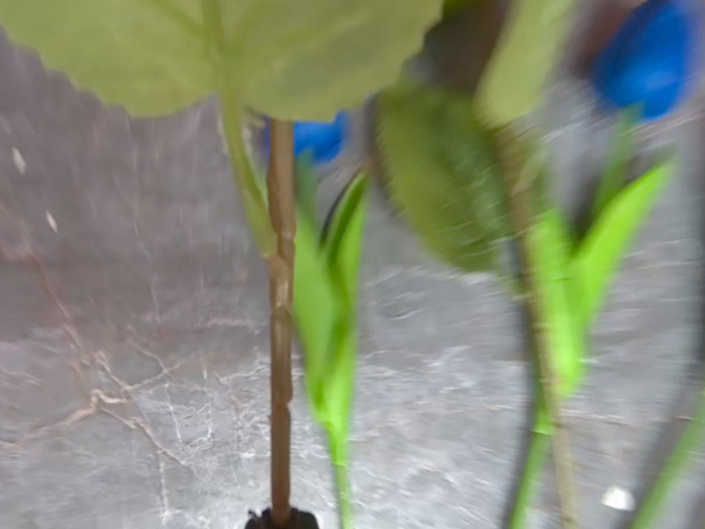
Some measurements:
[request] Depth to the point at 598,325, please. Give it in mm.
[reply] 218
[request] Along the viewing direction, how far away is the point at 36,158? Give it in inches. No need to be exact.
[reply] 7
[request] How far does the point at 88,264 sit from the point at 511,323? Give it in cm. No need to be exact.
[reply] 18
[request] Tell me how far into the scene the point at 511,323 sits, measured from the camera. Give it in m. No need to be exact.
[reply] 0.21
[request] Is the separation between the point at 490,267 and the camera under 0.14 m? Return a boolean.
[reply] False
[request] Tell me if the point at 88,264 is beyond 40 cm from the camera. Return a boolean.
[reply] False
